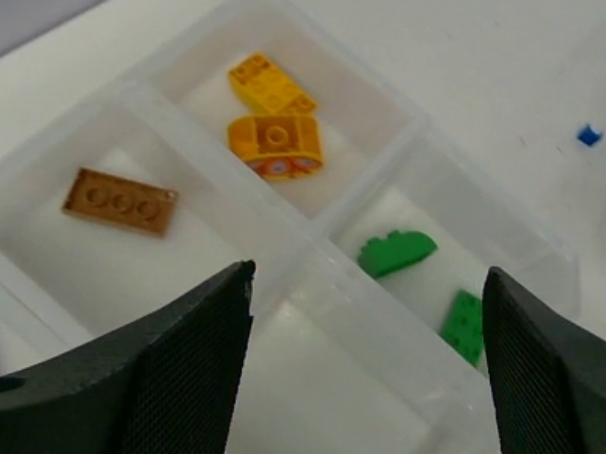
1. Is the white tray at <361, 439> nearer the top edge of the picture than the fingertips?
no
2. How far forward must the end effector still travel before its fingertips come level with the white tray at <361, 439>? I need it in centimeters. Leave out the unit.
5.1
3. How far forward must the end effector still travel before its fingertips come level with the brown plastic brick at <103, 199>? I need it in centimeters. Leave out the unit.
16.4
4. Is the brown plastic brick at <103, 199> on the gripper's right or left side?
left
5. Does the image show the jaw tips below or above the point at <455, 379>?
above
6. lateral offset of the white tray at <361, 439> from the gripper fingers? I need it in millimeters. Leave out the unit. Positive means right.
-12
